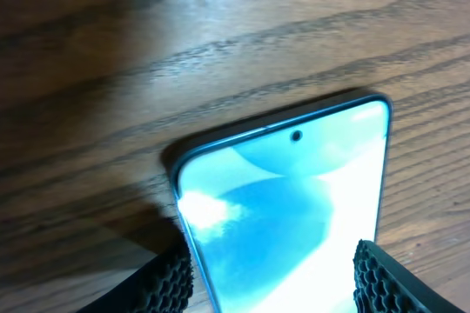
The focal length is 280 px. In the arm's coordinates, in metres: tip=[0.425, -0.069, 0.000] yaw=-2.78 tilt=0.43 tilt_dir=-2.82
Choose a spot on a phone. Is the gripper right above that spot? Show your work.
Phone: pixel (275, 175)
Going straight down, the gripper lands at: (253, 247)
Offset right in the picture: about 0.007 m
Offset up in the picture: about 0.028 m
Picture right, in the arm's axes = (cos(yaw), sin(yaw)) = (cos(-2.78), sin(-2.78)) = (-0.935, -0.354)
Picture up, in the arm's axes = (-sin(yaw), cos(yaw)) = (0.354, -0.935)
Move = offset right * picture right + offset up * picture up = 0.007 * (-0.935, -0.354) + 0.028 * (0.354, -0.935) = (0.003, -0.029) m
Goal = tip + move = (0.425, -0.069) + (0.003, -0.029) = (0.428, -0.098) m
Length of the move = sqrt(0.003^2 + (-0.029)^2) = 0.029 m
Lined up (within 0.02 m)? 0.029 >= 0.02, so no
